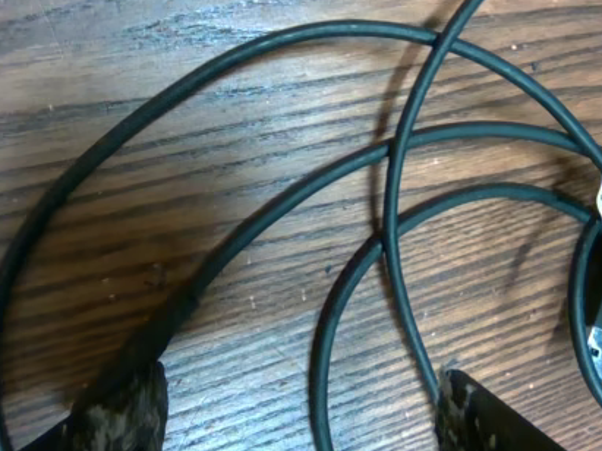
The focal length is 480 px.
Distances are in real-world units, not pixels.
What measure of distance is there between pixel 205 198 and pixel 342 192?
0.033m

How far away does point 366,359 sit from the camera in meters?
0.126

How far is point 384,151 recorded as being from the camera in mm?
116

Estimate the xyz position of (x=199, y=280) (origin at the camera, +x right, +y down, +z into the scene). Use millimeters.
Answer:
(-23, 13, 110)

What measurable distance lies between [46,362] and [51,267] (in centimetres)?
2.1

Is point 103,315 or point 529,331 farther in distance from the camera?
point 529,331

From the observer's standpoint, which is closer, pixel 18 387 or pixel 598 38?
pixel 18 387

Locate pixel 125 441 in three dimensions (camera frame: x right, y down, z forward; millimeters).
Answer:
(-27, 34, 75)

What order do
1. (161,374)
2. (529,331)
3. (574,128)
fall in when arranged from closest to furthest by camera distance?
(161,374) < (574,128) < (529,331)

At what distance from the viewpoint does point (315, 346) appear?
0.122m

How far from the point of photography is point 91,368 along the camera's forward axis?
108 millimetres

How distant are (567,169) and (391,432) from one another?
90 mm

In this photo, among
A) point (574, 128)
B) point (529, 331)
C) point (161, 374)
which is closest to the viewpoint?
point (161, 374)

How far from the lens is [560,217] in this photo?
5.39 inches

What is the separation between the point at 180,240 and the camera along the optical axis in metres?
0.109

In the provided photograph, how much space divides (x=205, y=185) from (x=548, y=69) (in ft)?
0.323

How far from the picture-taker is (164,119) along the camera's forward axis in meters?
0.105

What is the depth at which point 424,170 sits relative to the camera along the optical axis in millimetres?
123

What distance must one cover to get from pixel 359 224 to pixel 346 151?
19mm

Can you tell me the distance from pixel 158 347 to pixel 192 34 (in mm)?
71

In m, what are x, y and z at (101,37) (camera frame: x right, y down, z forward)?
(-0.042, -0.039, 0.100)

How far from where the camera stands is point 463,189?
4.97 inches
